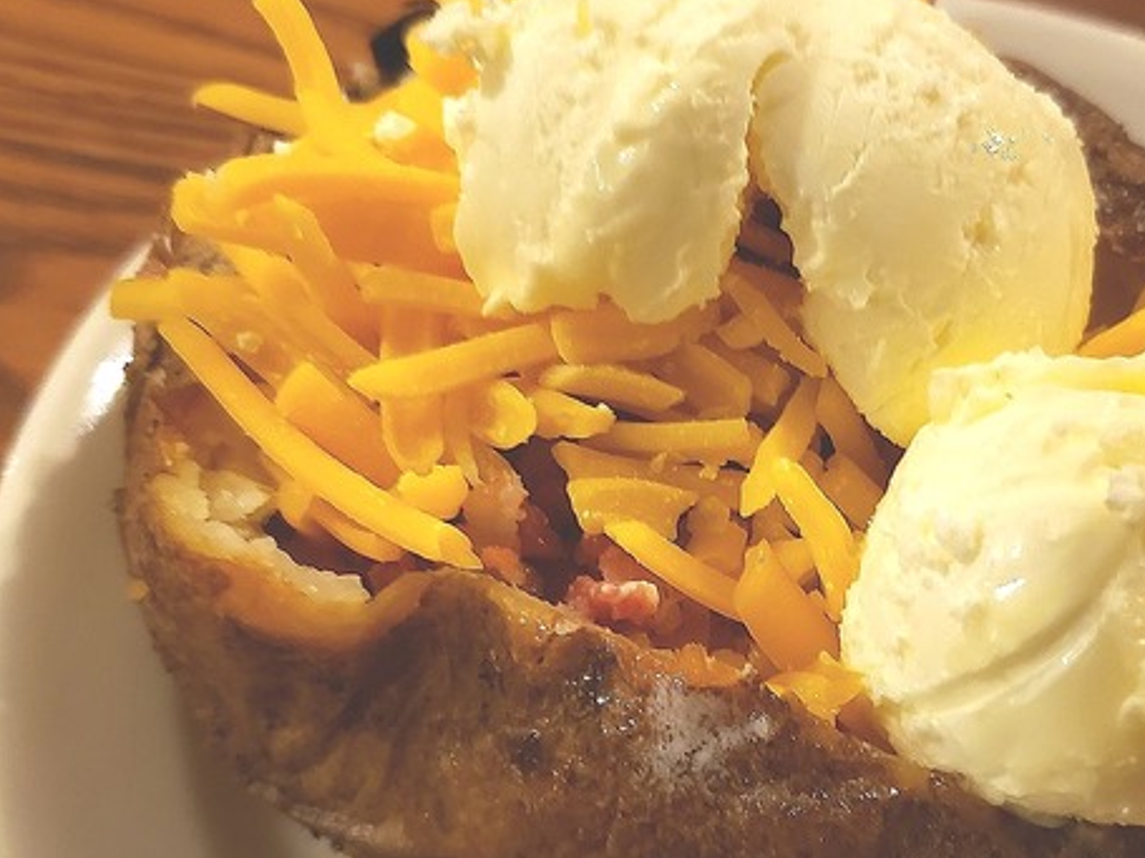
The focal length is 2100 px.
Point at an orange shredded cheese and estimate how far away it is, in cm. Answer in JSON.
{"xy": [313, 459], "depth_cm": 19.8}
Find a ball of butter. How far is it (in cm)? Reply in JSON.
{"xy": [1136, 595], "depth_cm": 17.1}
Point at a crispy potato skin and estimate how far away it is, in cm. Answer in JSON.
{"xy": [786, 801], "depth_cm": 18.5}
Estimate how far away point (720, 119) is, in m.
0.189
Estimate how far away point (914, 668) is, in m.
0.181
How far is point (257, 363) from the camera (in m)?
0.206
